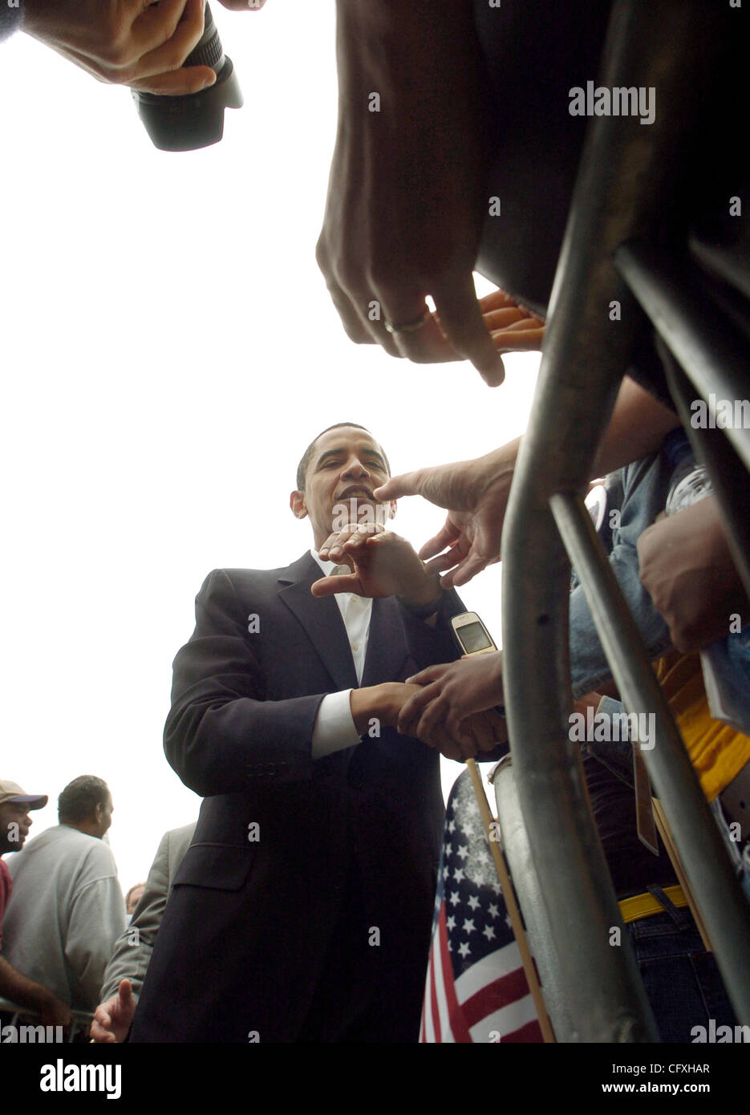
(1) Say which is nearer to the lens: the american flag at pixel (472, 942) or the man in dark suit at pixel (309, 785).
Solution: american flag
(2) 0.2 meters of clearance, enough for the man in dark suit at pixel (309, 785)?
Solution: no
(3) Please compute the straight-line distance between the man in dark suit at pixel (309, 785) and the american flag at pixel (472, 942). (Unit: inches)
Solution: 20.2
